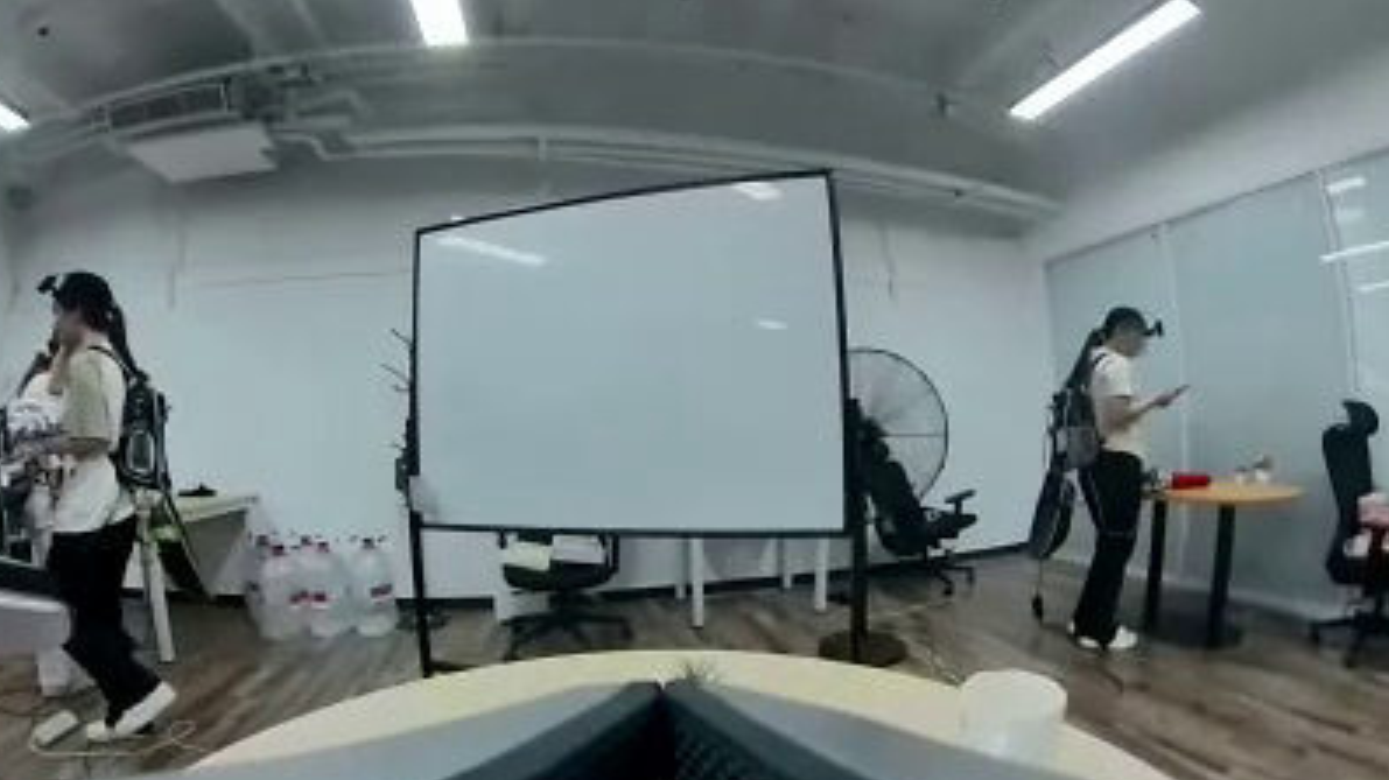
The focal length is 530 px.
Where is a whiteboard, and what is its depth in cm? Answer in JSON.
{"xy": [628, 355], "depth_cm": 131.5}
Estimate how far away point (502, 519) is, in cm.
140.2
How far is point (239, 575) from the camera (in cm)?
279.4
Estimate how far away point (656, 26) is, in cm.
294.2
